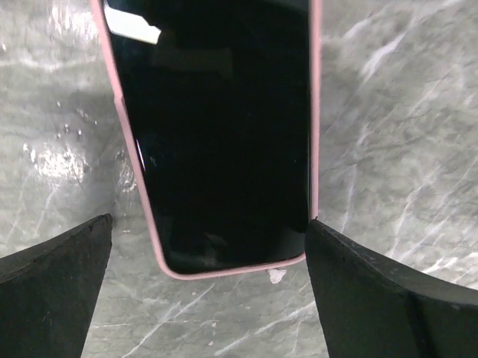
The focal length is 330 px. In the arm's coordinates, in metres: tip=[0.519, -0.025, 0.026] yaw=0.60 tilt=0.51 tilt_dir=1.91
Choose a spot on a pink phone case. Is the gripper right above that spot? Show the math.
Pink phone case: at (293, 260)
Where the gripper would land: (207, 223)
Gap right in the picture ≈ 0.043 m
Gap up in the picture ≈ -0.024 m
Picture right, in the arm's axes = (cos(yaw), sin(yaw)) = (cos(0.60), sin(0.60)) = (0.825, 0.565)
Picture up, in the arm's axes = (-sin(yaw), cos(yaw)) = (-0.565, 0.825)
Move = gap right × picture right + gap up × picture up = 0.043 × (0.825, 0.565) + (-0.024) × (-0.565, 0.825) = (0.049, 0.004) m
New position = tip + move = (0.519, -0.025) + (0.049, 0.004) = (0.568, -0.021) m
Distance to move = √(0.049² + 0.004²) = 0.049 m
Lined up (within 0.02 m)? 0.049 ≥ 0.02, so no
